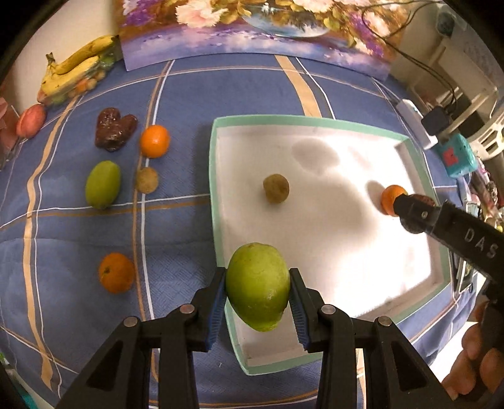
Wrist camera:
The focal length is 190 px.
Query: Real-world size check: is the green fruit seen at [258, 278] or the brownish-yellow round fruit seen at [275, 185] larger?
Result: the green fruit
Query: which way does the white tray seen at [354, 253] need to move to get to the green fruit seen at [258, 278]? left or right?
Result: left
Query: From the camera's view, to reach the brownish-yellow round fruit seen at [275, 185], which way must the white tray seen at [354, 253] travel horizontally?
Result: left
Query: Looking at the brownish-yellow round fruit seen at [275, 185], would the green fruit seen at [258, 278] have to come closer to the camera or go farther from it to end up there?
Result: farther
